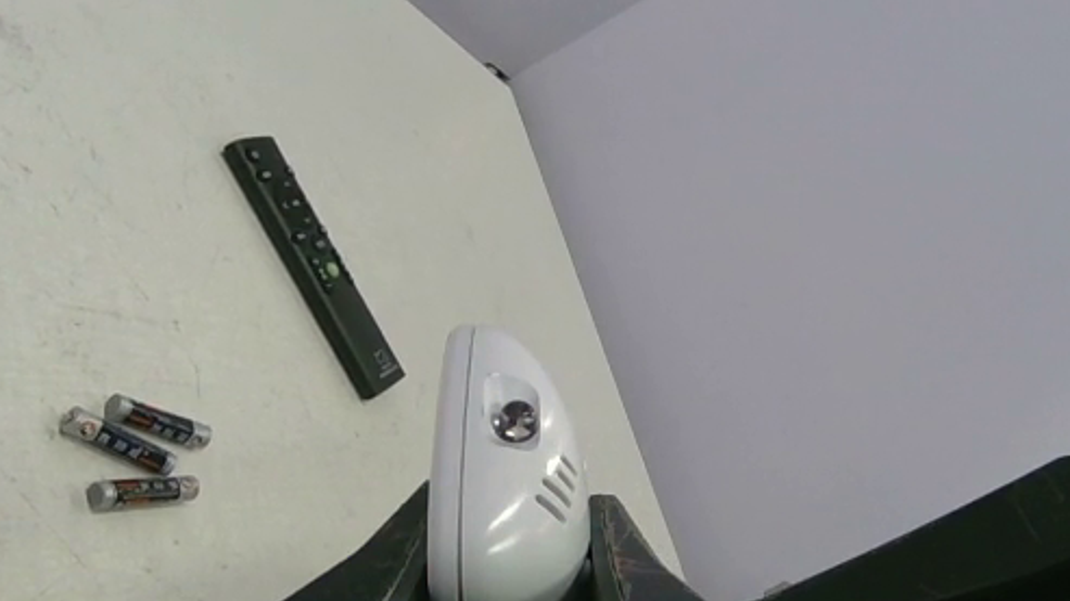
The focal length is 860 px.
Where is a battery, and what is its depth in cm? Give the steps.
Position in the image: (192, 432)
Edges: (107, 404), (210, 440)
Size in the image = √((210 − 107)² + (440 − 404)²) = 109 px
Physical size ≈ 4.2 cm
Depth = focal length × physical size ÷ size in the image = 860 × 4.2 ÷ 109 = 33.1 cm
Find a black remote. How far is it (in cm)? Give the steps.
Position in the image: (283, 209)
Edges: (244, 139), (384, 389)
Size in the image = √((384 − 244)² + (389 − 139)²) = 287 px
Physical size ≈ 14.9 cm
Depth = focal length × physical size ÷ size in the image = 860 × 14.9 ÷ 287 = 44.6 cm
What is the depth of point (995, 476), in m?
0.759
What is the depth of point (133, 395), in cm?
33.1
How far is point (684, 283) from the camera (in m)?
0.893
